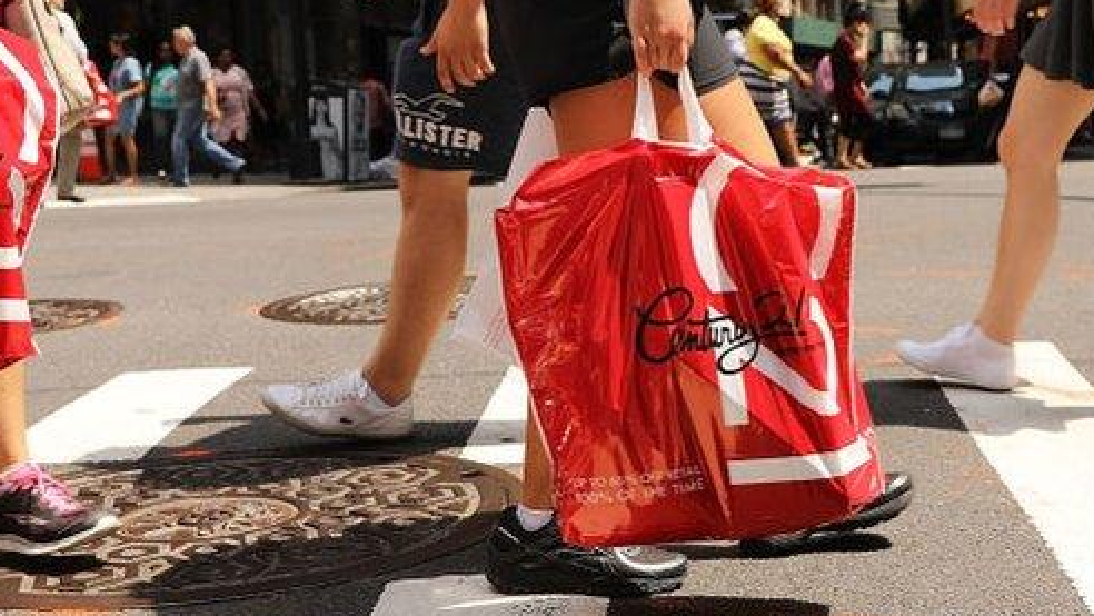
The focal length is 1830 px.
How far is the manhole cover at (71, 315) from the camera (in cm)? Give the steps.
Endpoints: (31, 317), (123, 311)
Physical size: about 38.2 cm
Apparent size = sqrt((123 - 31)^2 + (317 - 311)^2) = 92 px
Depth = focal length * physical size / apparent size = 1830 * 38.2 / 92 = 759.8 cm
